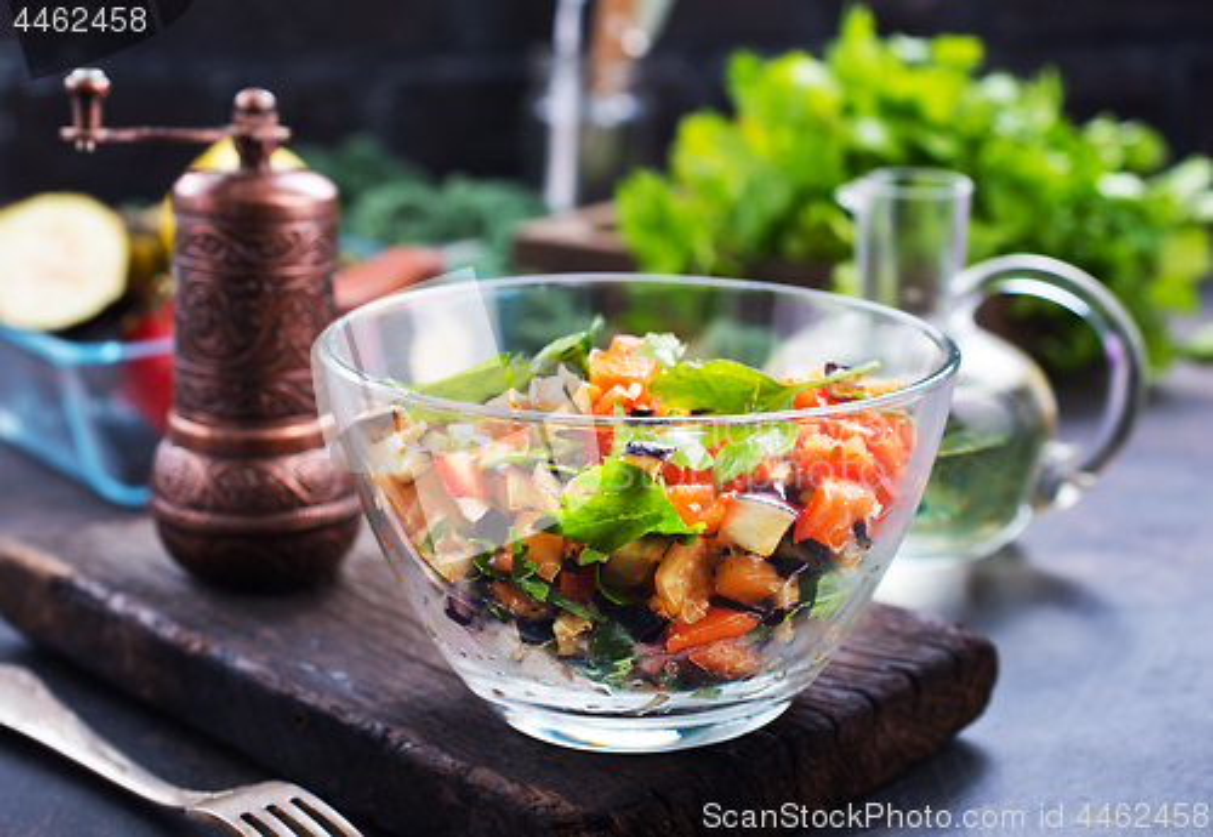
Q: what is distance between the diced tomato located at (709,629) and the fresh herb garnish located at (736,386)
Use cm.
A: 6.2 centimetres.
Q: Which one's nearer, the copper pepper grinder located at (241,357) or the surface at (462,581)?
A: The surface at (462,581).
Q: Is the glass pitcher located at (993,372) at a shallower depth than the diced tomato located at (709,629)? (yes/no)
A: No.
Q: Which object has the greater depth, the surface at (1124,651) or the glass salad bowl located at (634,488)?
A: The surface at (1124,651).
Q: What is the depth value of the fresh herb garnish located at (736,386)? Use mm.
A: 482 millimetres.
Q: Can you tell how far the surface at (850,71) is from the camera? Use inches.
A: 35.8 inches.
